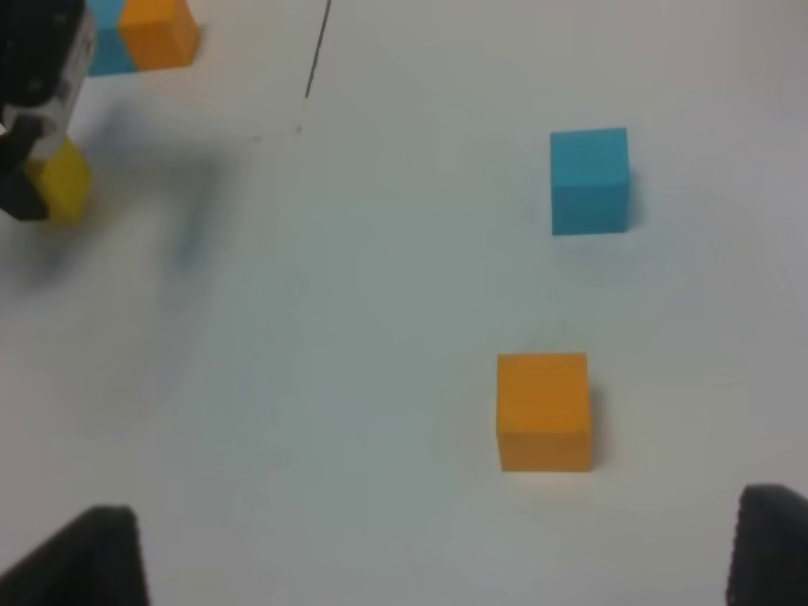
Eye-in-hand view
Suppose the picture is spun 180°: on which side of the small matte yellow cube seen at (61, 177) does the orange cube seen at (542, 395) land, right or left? Left
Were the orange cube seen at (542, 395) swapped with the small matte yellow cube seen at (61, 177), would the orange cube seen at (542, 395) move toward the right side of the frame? No
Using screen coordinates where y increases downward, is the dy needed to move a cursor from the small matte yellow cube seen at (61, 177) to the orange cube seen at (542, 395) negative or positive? Positive
